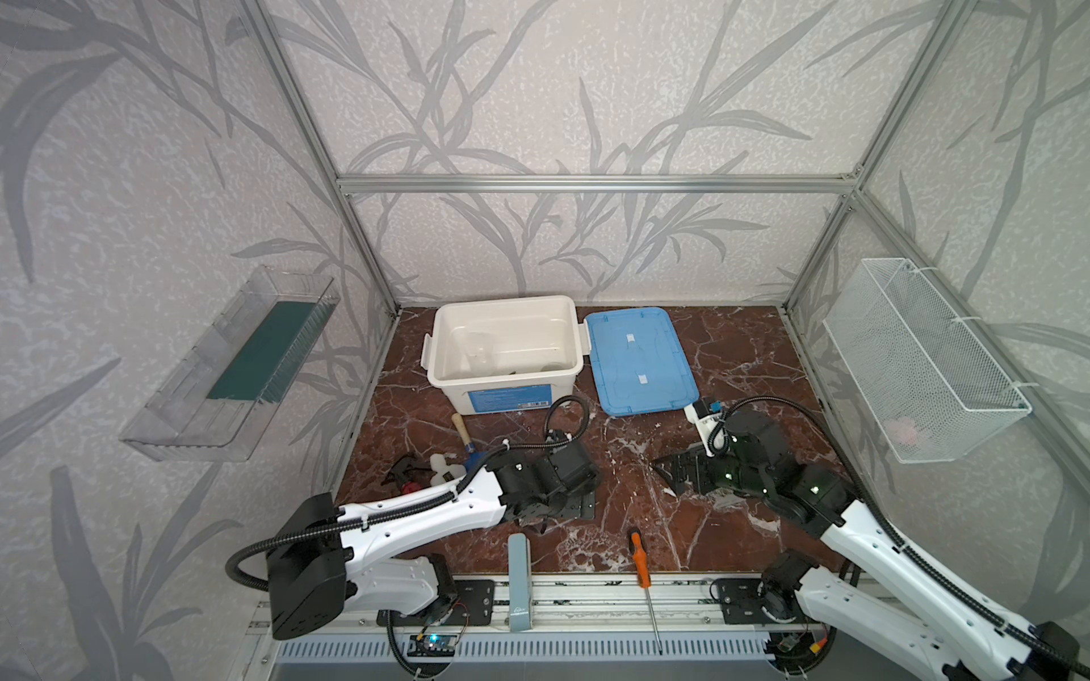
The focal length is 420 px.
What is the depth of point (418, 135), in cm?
89.9
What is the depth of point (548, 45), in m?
0.781
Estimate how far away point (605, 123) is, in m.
0.888
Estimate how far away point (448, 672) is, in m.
0.691
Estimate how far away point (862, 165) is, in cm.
93.3
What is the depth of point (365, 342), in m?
1.141
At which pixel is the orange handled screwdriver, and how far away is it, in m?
(637, 542), 0.793 m
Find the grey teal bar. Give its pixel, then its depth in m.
(520, 546), 0.761 m
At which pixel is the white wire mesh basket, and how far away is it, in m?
(943, 398), 0.624 m
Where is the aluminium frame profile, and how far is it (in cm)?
(351, 184), 95.7 cm
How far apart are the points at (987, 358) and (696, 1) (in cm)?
76.2
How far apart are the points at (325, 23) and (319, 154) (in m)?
0.241
